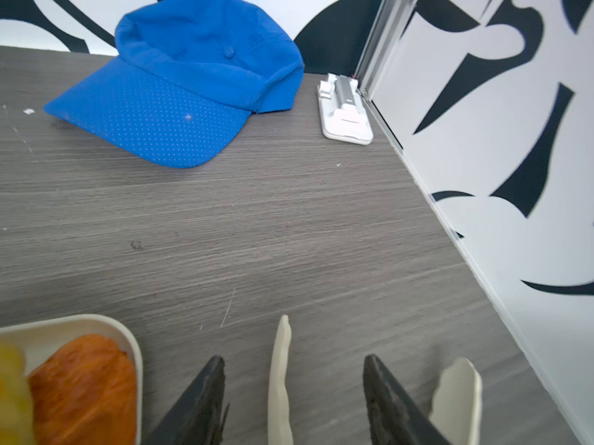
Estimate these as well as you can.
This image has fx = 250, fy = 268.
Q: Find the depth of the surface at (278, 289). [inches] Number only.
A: 7.7
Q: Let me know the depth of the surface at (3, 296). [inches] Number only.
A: 6.1
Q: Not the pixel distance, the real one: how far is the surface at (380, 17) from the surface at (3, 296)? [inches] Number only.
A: 19.7
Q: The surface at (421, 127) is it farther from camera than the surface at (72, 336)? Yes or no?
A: Yes
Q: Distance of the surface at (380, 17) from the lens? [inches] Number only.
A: 14.7
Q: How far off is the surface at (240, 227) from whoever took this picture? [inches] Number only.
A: 8.6
